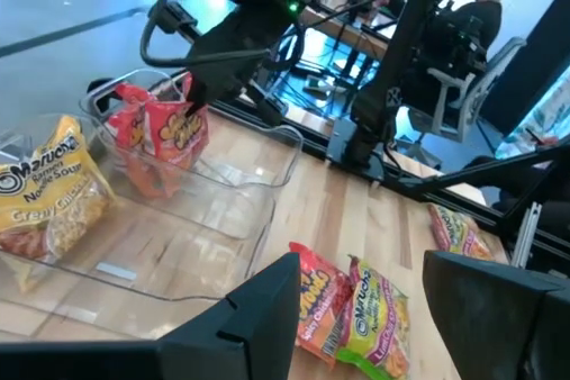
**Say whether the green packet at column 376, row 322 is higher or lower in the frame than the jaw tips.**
lower

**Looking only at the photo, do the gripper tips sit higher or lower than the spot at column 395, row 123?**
lower

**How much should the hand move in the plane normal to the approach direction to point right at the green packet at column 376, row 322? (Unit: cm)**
right: 4.3 cm, then down: 21.1 cm

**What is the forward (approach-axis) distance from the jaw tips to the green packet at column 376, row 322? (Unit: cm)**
24.8 cm

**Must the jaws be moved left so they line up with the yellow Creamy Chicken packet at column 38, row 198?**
yep

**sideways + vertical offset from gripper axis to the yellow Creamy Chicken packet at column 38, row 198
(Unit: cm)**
left: 27.6 cm, then down: 5.1 cm

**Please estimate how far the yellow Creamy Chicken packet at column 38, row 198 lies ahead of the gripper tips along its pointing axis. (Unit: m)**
0.214 m

